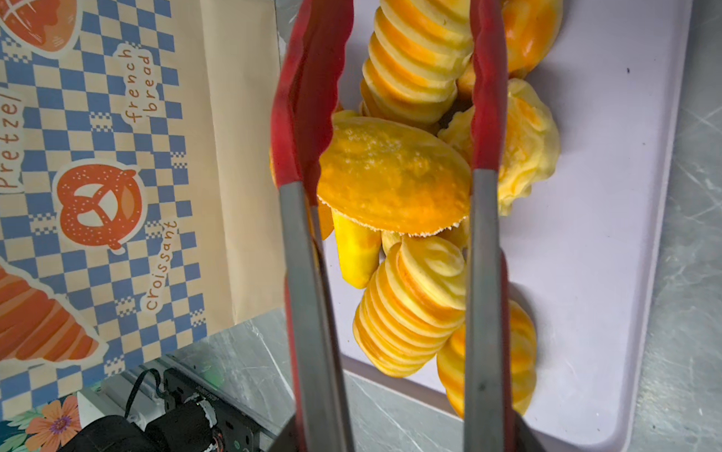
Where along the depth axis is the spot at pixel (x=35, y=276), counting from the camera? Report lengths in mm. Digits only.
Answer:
255
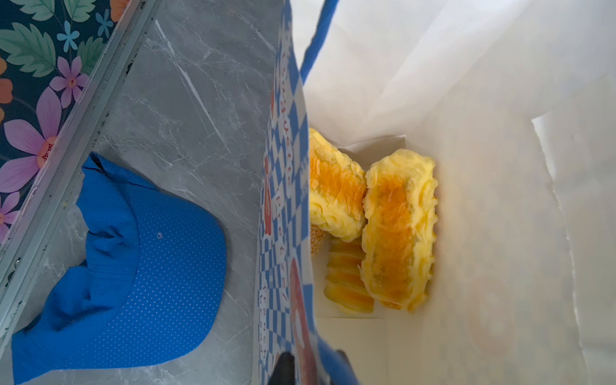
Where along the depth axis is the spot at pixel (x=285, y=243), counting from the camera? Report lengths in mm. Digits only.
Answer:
105
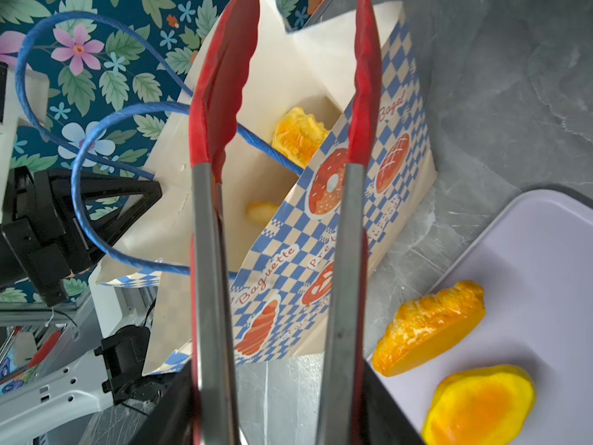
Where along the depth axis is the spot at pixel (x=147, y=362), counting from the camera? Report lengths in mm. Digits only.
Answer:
205
